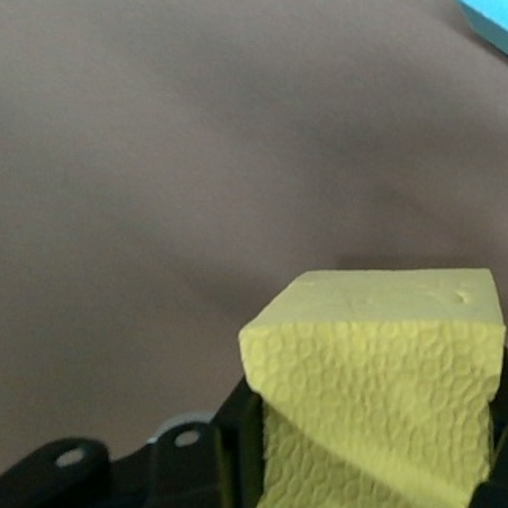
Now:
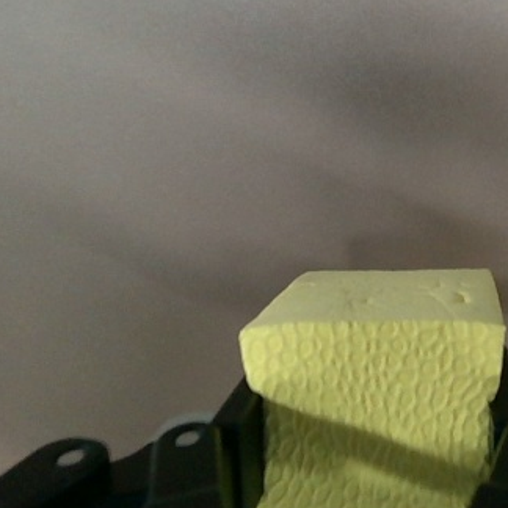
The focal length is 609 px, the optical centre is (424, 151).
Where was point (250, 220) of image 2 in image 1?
[97, 139]
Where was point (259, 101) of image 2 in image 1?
[136, 28]
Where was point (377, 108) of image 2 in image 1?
[241, 62]
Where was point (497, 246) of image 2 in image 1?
[317, 218]
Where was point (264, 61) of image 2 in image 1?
out of view
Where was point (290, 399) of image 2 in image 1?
moved
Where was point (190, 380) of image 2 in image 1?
out of view
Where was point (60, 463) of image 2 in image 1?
on the gripper
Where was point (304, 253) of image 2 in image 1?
[140, 183]
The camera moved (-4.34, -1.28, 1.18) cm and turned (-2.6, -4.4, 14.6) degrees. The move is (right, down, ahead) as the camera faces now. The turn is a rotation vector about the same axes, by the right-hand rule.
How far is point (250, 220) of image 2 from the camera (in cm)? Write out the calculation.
In image 1: (97, 139)
Lens distortion: small
Corrected for the turn = (97, 139) rotated by (2.6, 4.4, -14.6) degrees = (159, 187)
Disparity in x = 159 − 250 = -91 px
Pixels from centre = 159 − 424 = -265 px
Depth = (focal length × move right − pixels from centre × move ahead) / disparity = (609 × (-4.34) − (-265) × 1.18) / (-91) = (-2643.06 − (-312.7)) / (-91) = -2330.36 / (-91) = 25.6 cm
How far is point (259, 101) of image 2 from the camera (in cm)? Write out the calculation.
In image 1: (136, 28)
Lens distortion: small
Corrected for the turn = (136, 28) rotated by (2.6, 4.4, -14.6) degrees = (165, 73)
Disparity in x = 165 − 259 = -94 px
Pixels from centre = 165 − 424 = -259 px
Depth = (focal length × move right − pixels from centre × move ahead) / disparity = (609 × (-4.34) − (-259) × 1.18) / (-94) = (-2643.06 − (-305.62)) / (-94) = -2337.44 / (-94) = 24.9 cm
